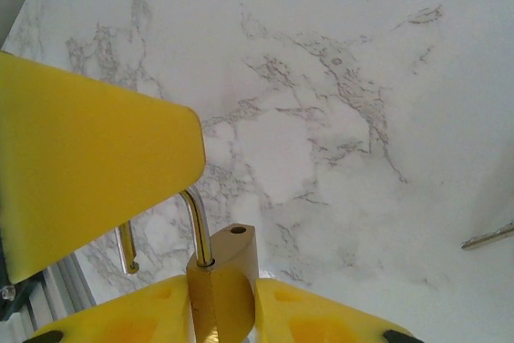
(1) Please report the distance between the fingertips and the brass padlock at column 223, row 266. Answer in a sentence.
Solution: The brass padlock at column 223, row 266 sits 0.010 m from the gripper's fingertips.
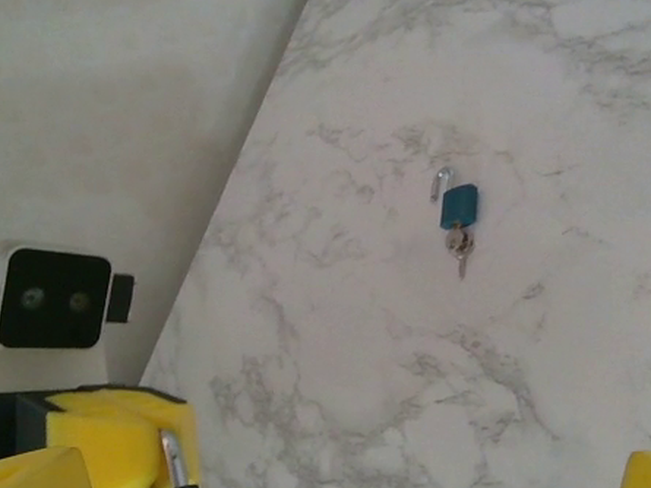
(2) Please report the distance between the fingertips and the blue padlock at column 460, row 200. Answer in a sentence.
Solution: The blue padlock at column 460, row 200 sits 0.288 m from the gripper's fingertips.
